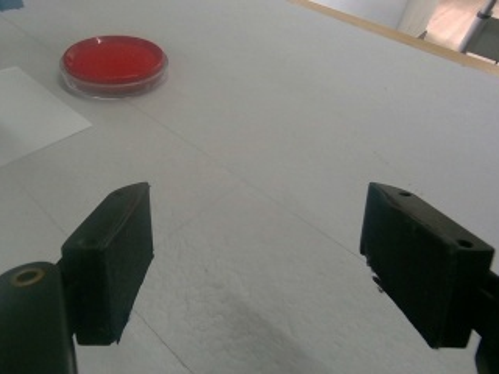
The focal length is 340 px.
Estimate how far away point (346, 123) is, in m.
0.248
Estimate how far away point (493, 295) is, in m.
0.064
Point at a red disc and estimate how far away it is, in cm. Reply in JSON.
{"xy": [106, 59], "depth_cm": 25.9}
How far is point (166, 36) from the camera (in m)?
0.327
